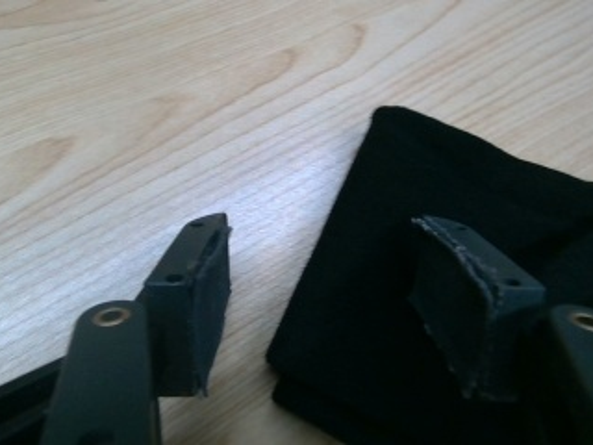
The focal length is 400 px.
**Does the spot at (234, 414) appear closer to the camera than the point at (464, 175) in this picture? Write 1 for yes and 0 for no.**
1

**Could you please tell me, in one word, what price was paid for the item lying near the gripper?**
Unknown

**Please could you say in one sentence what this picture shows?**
The picture shows the two dark fingers of a gripper above a folded black piece of fabric on a light wood-grain surface.

**Estimate the real-world distance between the point at (464, 175) and the spot at (113, 76). Answer in centimetres.**
Roughly 11.5 cm.

**depth from camera for the spot at (214, 232)
Answer in centimetres.**
It's about 8.6 cm away.

**How much further from the lens than the spot at (56, 180) is the spot at (121, 17)? Answer in centimetres.**
My estimate is 3.0 cm.

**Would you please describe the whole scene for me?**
A piece of folded black fabric lies on a light surface with a wood-grain pattern, running out of view on the right. Two dark gripper fingers with worn edges reach in from the bottom, one over the bare surface and the other over the fabric. A soft patch of light reflects off the surface near the middle.

